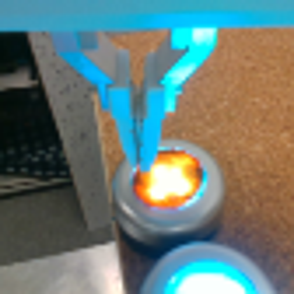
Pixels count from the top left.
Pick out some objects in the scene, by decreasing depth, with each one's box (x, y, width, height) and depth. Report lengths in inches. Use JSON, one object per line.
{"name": "round gray light", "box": [112, 140, 112, 108], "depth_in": 7.9}
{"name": "round gray light", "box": [140, 242, 136, 52], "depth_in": 6.9}

